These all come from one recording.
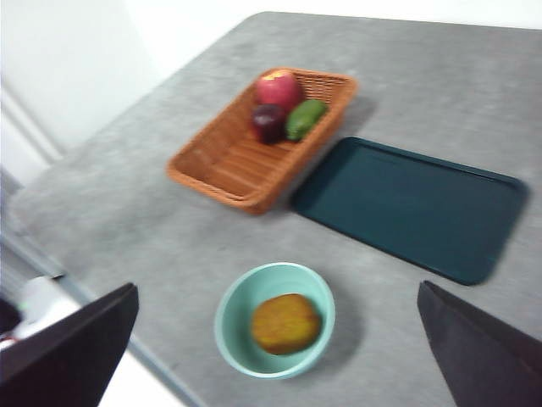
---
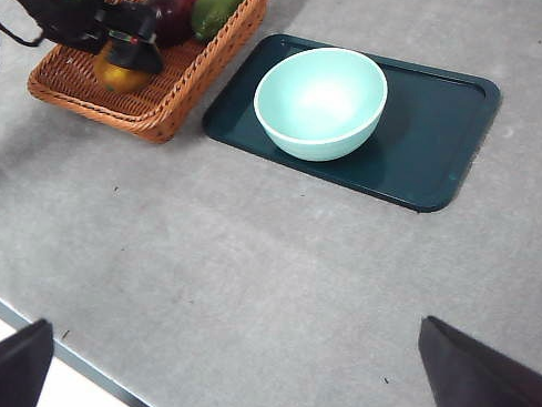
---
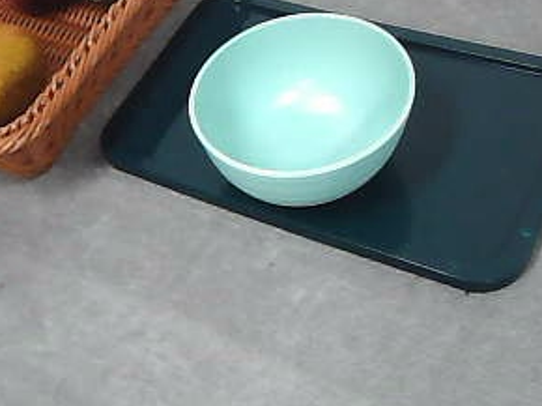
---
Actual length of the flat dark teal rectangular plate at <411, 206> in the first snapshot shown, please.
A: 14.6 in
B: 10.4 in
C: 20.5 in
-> B
